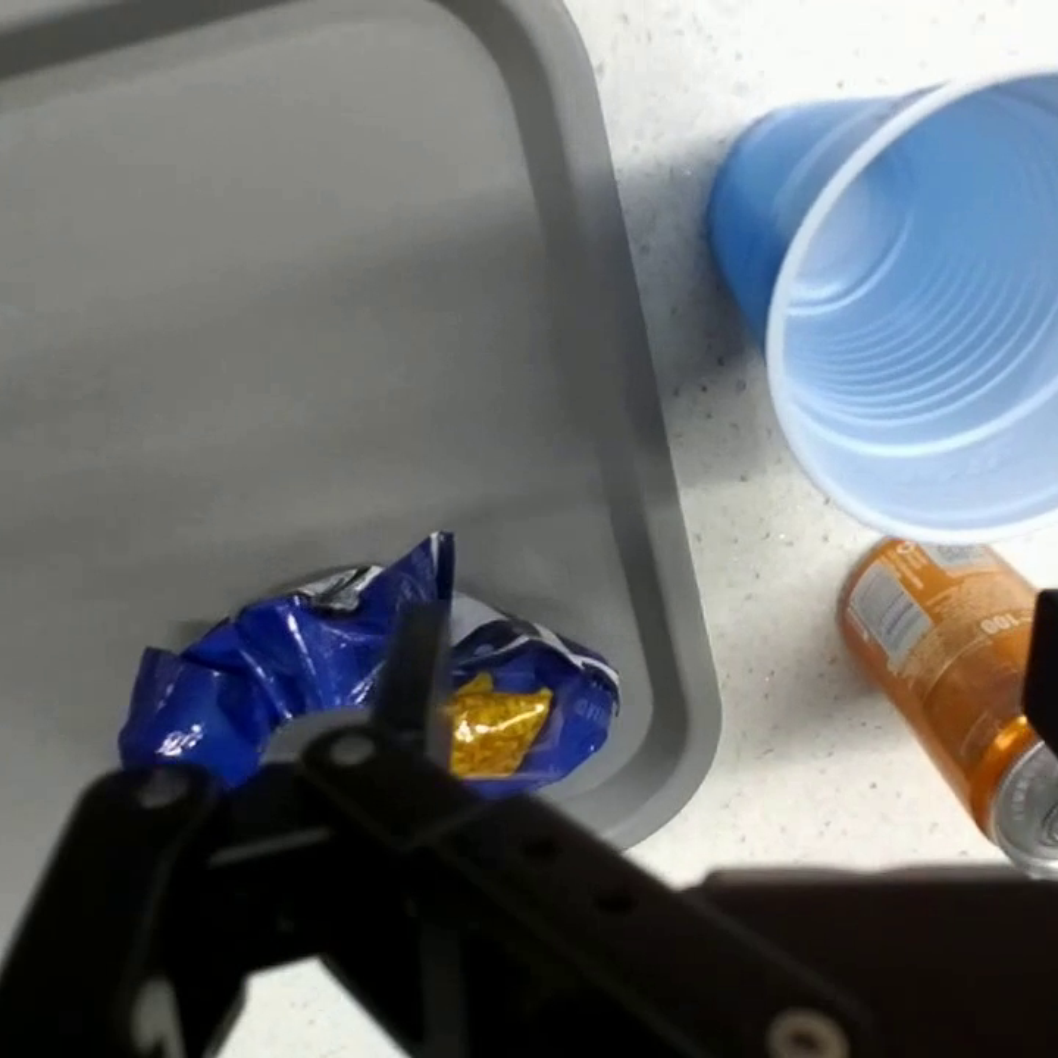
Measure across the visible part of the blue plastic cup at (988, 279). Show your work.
Real size ≈ 10.2 cm
Edges: (961, 85), (1024, 530)
Size in the image = √((1024 - 961)² + (530 - 85)²) = 449 px
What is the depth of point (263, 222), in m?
0.287
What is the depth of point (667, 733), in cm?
36.9
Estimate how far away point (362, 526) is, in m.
0.328
